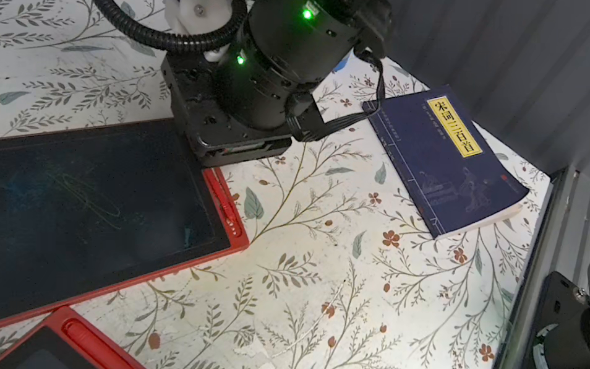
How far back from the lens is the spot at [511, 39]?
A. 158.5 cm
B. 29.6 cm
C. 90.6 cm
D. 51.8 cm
D
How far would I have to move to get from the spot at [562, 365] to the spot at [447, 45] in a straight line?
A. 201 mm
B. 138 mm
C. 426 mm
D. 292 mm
C
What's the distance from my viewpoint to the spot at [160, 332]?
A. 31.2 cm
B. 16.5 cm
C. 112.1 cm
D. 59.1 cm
A
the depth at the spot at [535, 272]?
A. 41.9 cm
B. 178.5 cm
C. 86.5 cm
A
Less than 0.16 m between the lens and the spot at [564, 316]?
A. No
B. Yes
A
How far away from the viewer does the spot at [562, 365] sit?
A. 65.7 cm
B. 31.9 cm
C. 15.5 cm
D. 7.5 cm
B
